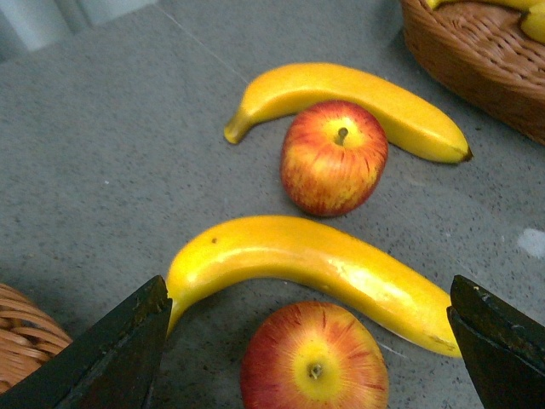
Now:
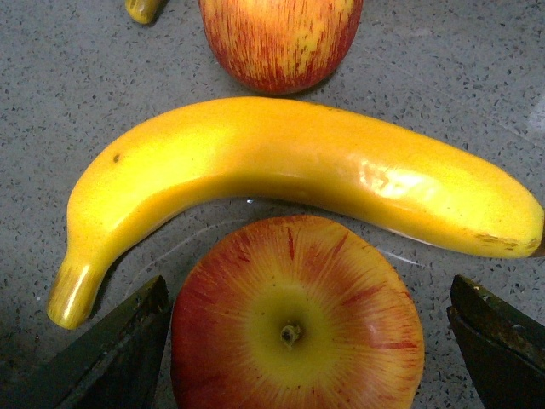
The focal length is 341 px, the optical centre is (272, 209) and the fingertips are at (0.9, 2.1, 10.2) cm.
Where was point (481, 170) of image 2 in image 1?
[438, 296]
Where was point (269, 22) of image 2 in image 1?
[326, 182]
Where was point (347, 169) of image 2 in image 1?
[357, 278]
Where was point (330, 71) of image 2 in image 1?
[354, 207]
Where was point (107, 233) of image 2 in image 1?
[195, 286]
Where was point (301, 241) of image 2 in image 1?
[330, 319]
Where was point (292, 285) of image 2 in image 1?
[322, 342]
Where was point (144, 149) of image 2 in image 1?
[232, 238]
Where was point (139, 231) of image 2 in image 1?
[215, 289]
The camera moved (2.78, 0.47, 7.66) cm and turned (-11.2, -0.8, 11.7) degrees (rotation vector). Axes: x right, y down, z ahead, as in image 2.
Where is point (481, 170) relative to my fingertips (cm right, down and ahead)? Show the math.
Same point in image 1: (438, 296)
Lens distortion: small
With the camera's turn undone = (438, 296) rotated by (11.2, 0.8, -11.7) degrees = (448, 193)
Disparity in x = 448 − 481 = -33 px
Pixels from centre = 448 − 272 = 176 px
Depth = (focal length × move right − pixels from centre × move ahead) / disparity = (341 × 2.78 − 176 × 7.66) / (-33) = (947.98 − 1348.16) / (-33) = -400.18 / (-33) = 12.1 cm
Right of the camera = (x − centre x) × depth / focal length = (481 − 272) × 12.1 / 341 = 7.4 cm
Down from the camera = (y − centre y) × depth / focal length = (170 − 209) × 12.1 / 341 = -1.4 cm
Offset = (right, down, depth) − fingertips = (7.4, -1.4, 12.1) − (0.9, 2.1, 10.2) = (6.5, -3.5, 1.9) cm
Would closing now pinch that exact spot? no
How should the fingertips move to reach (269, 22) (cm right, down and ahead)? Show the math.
Same point in image 1: (326, 182)
Lens distortion: small
With the camera's turn undone = (326, 182) rotated by (11.2, 0.8, -11.7) degrees = (319, 102)
Disparity in y = 102 − 22 = 80 px
Pixels from centre = 102 − 209 = -107 px
Depth = (focal length × move down − pixels from centre × move ahead) / disparity = (341 × 0.47 − (-107) × 7.66) / 80 = (160.27 − (-819.62)) / 80 = 979.89 / 80 = 12.2 cm
Right of the camera = (x − centre x) × depth / focal length = (269 − 272) × 12.2 / 341 = -0.1 cm
Down from the camera = (y − centre y) × depth / focal length = (22 − 209) × 12.2 / 341 = -6.7 cm
Offset = (right, down, depth) − fingertips = (-0.1, -6.7, 12.2) − (0.9, 2.1, 10.2) = (-1.0, -8.8, 2.0) cm
Would closing now pinch that exact spot? no
